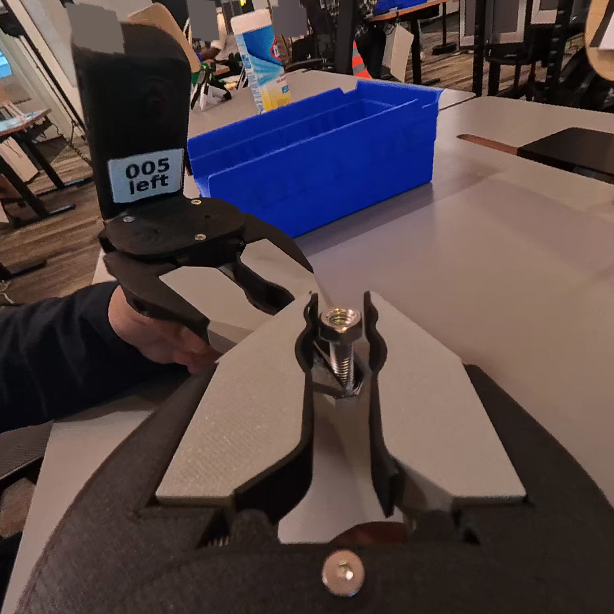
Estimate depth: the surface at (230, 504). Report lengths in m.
Approx. 0.062 meters
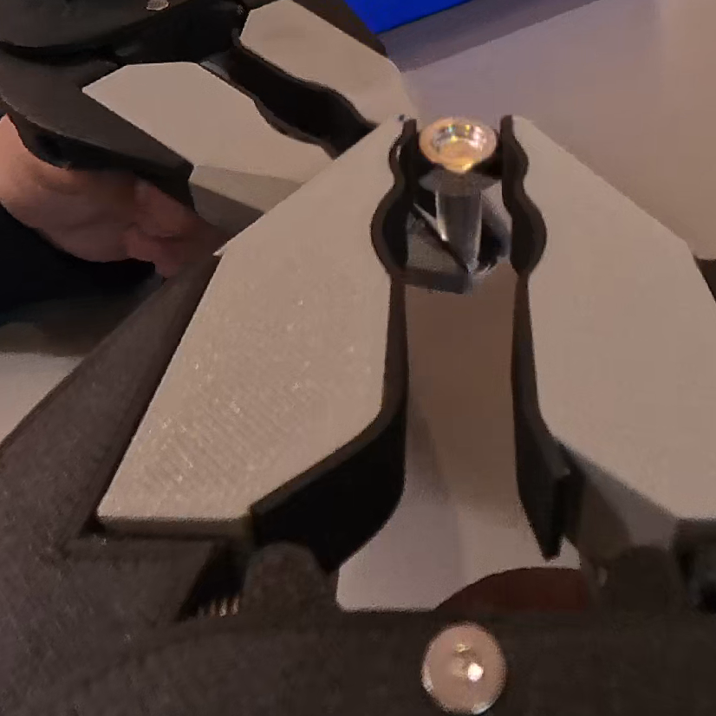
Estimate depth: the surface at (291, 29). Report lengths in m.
Approx. 0.183 meters
